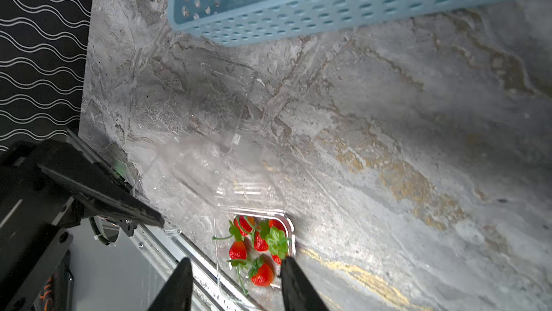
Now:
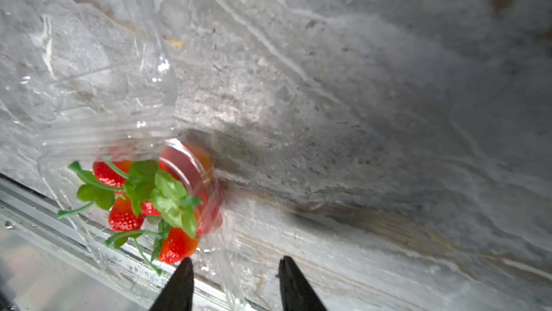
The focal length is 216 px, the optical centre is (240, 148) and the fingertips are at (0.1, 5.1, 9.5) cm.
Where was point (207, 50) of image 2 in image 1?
[300, 185]
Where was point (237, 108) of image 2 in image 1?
[308, 208]
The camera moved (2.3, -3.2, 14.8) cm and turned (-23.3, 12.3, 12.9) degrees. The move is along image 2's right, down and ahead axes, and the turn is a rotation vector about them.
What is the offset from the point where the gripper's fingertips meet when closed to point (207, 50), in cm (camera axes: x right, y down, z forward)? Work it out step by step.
Match in image 1: (300, 185)
Lens distortion: small
Without the rotation = (300, 185) rotated by (23.3, -12.3, -12.9) degrees = (249, 87)
Parallax in x = 249 - 207 = 42 px
Pixels from centre = 249 - 240 = 9 px
Depth = (focal length × move right - pixels from centre × move ahead) / parallax = (216 × 2.3 - 9 × 14.8) / 42 = (496.8 - 133.2) / 42 = 363.6 / 42 = 8.7 cm
Right of the camera ≈ -1.3 cm
Down from the camera ≈ -3.7 cm
Offset = (right, down, depth) - fingertips = (-1.3, -3.7, 8.7) - (0.1, 5.1, 9.5) = (-1.4, -8.8, -0.8) cm
Between the fingers? no
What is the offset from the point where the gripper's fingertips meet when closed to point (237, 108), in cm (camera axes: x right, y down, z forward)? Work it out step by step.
Match in image 1: (308, 208)
Lens distortion: small
Without the rotation = (308, 208) rotated by (23.3, -12.3, -12.9) degrees = (260, 108)
Parallax in x = 260 - 237 = 23 px
Pixels from centre = 260 - 240 = 20 px
Depth = (focal length × move right - pixels from centre × move ahead) / parallax = (216 × 2.3 - 20 × 14.8) / 23 = (496.8 - 296) / 23 = 200.8 / 23 = 8.7 cm
Right of the camera = (x - centre x) × depth / focal length = (237 - 240) × 8.7 / 216 = -0.1 cm
Down from the camera = (y - centre y) × depth / focal length = (108 - 148) × 8.7 / 216 = -1.6 cm
Offset = (right, down, depth) - fingertips = (-0.1, -1.6, 8.7) - (0.1, 5.1, 9.5) = (-0.2, -6.7, -0.8) cm
Between the fingers? no
